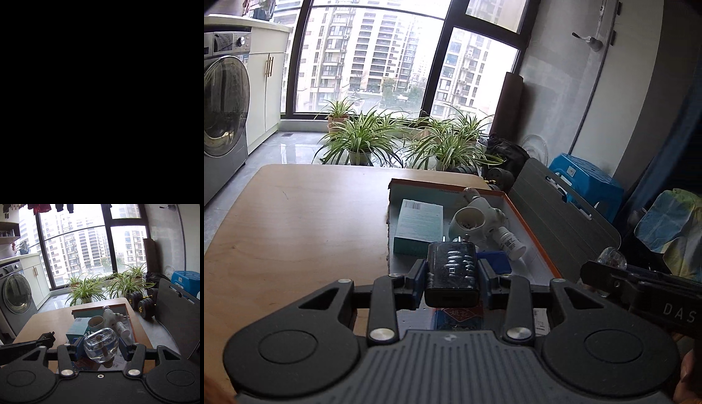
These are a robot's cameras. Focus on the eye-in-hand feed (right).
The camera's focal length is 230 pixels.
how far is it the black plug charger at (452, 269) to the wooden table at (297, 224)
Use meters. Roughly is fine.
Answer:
0.30 metres
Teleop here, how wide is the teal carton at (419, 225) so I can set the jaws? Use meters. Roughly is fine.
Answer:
0.07 metres
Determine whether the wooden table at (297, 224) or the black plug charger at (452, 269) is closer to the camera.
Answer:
The black plug charger
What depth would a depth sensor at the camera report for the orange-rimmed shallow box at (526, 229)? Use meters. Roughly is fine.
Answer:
0.38 metres
